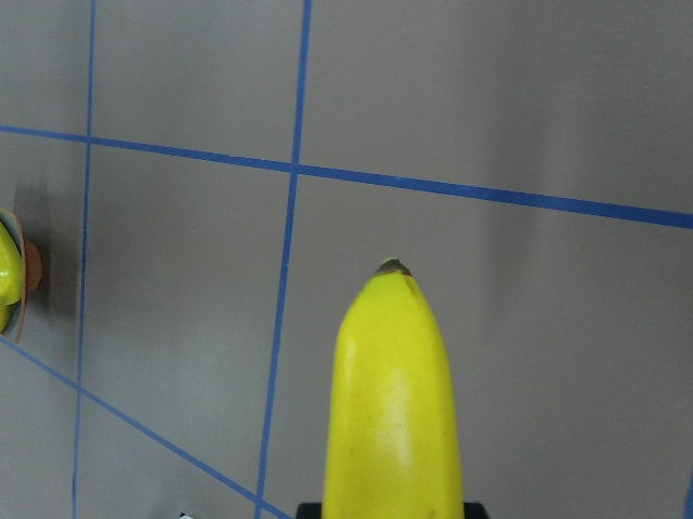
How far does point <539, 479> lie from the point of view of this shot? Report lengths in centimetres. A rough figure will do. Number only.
41
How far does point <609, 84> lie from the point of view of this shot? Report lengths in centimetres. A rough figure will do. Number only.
36
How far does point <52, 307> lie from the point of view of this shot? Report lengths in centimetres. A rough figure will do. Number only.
82
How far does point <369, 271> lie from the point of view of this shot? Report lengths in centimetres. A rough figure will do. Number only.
49
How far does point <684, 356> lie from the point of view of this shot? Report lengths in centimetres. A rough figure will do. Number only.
35
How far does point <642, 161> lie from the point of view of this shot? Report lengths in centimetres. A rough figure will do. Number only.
36
